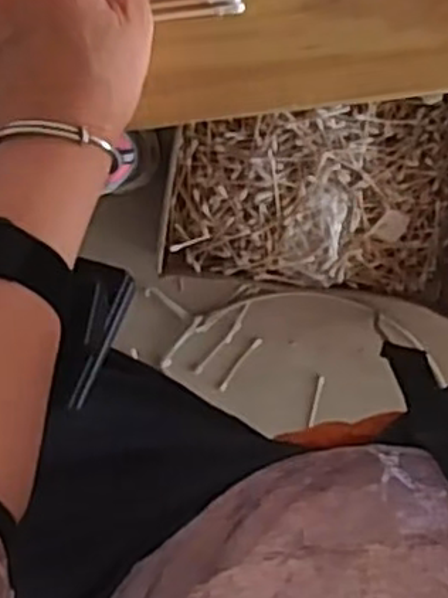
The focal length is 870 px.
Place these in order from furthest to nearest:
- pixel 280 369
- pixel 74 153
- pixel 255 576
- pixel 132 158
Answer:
1. pixel 280 369
2. pixel 132 158
3. pixel 74 153
4. pixel 255 576

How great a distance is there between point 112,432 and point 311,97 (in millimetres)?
216

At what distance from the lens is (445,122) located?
35.24 inches

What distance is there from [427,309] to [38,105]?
601 millimetres

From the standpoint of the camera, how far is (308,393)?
0.964 metres

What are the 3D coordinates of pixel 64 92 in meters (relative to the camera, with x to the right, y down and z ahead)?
(-0.070, -0.090, 0.375)

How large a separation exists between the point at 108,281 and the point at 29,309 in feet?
0.207

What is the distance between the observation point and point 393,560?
0.274 m

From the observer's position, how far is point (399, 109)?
881 millimetres

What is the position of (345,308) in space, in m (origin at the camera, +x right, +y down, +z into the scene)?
(0.128, 0.009, 0.940)

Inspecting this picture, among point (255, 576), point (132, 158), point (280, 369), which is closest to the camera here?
point (255, 576)

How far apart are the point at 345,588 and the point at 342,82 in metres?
0.247

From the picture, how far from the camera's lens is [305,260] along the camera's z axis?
87.9cm

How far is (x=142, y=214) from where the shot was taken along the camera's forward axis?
2.990 ft

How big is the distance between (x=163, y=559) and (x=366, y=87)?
24.1cm

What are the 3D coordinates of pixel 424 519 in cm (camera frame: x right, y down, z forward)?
(7.7, 8.5, 34.6)

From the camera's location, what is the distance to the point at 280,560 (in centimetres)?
27.4

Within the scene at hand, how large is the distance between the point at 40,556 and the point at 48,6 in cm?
27.5

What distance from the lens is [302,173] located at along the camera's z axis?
857mm

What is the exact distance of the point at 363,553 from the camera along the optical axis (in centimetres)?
27.8

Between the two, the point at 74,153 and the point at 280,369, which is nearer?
the point at 74,153
